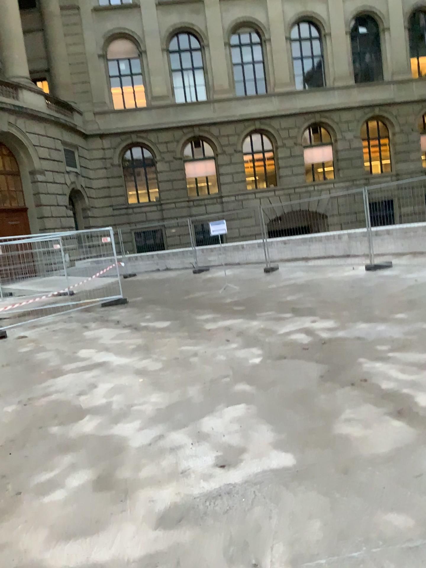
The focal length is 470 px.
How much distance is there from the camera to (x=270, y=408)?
3764mm

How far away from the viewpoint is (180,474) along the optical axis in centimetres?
286

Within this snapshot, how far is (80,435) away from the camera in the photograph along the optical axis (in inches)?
147

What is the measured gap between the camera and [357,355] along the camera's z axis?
188 inches

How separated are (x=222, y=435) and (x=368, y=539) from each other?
1.44 meters

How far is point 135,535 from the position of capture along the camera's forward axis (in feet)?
7.64

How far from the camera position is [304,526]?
2.22m

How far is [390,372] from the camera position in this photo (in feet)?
13.7

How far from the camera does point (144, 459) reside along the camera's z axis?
10.3 feet

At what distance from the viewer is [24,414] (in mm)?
4383

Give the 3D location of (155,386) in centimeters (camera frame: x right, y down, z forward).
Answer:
(-57, 110, 477)

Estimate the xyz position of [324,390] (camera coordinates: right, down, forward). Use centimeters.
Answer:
(95, 95, 399)

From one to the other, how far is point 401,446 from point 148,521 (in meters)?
1.56

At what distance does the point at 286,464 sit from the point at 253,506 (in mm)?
460

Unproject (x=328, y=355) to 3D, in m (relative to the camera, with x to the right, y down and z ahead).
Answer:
(1.22, 0.81, 4.95)
